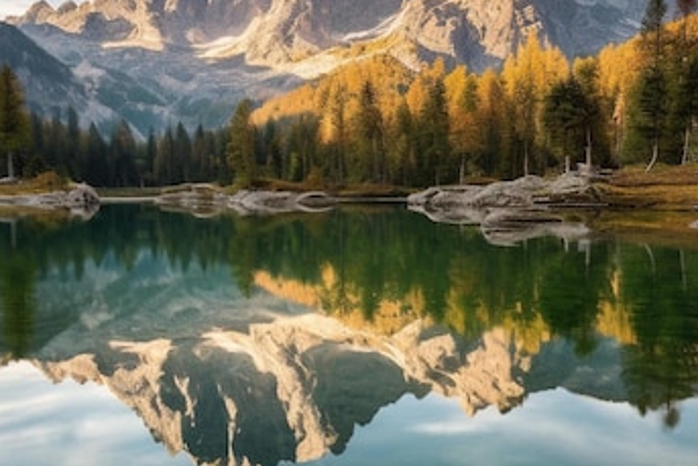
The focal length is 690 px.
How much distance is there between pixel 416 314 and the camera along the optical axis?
2259 cm

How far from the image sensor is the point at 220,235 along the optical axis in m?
55.4

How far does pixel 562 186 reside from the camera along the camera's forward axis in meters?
78.5

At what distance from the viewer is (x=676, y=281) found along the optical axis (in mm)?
27445

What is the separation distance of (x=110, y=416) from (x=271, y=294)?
14.7 meters

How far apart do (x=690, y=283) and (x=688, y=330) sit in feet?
26.9

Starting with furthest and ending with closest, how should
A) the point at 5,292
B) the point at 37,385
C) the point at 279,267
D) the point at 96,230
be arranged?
the point at 96,230
the point at 279,267
the point at 5,292
the point at 37,385

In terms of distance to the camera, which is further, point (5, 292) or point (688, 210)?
point (688, 210)

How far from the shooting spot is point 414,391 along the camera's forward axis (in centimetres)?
1448

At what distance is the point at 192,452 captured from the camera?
1074 centimetres

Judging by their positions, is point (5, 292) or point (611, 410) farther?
point (5, 292)

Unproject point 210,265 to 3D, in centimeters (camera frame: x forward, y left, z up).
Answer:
(3660, 746, -176)

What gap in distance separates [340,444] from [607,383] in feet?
21.0

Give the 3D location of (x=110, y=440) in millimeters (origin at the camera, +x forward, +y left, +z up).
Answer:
(11396, 4064, -3542)

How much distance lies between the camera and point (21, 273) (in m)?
31.3

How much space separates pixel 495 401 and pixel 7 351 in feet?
40.5

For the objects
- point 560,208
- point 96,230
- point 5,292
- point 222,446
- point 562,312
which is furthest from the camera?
point 560,208

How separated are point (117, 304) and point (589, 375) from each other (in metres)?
17.3

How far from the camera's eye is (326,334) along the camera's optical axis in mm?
20134

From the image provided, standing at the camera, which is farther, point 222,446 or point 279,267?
point 279,267

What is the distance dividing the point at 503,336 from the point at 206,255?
25.9 metres

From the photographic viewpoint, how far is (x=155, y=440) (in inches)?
452

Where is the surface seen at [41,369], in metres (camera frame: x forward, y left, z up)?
(15.82, 7.32, -3.25)
